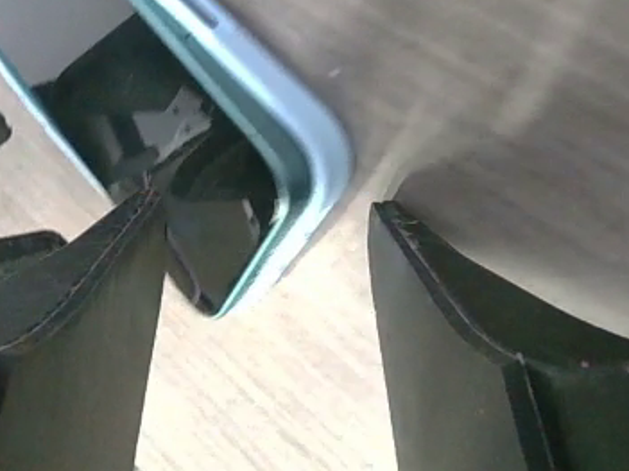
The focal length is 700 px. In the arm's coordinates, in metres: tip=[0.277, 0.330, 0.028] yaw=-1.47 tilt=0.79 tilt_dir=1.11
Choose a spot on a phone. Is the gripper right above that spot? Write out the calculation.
Phone: pixel (117, 63)
Where the gripper would land: (276, 210)
Error right in the image: about -0.057 m
Error up in the image: about 0.018 m
Image right, in the arm's axes = (cos(yaw), sin(yaw)) = (cos(-1.47), sin(-1.47)) = (0.101, -0.995)
Image up, in the arm's axes = (-sin(yaw), cos(yaw)) = (0.995, 0.101)
Move = error right * image right + error up * image up = -0.057 * (0.101, -0.995) + 0.018 * (0.995, 0.101) = (0.012, 0.059) m
Goal = tip + move = (0.277, 0.330) + (0.012, 0.059) = (0.289, 0.389) m
Length of the move = sqrt(0.012^2 + 0.059^2) = 0.060 m
Lined up (within 0.02 m)? 0.060 >= 0.02, so no
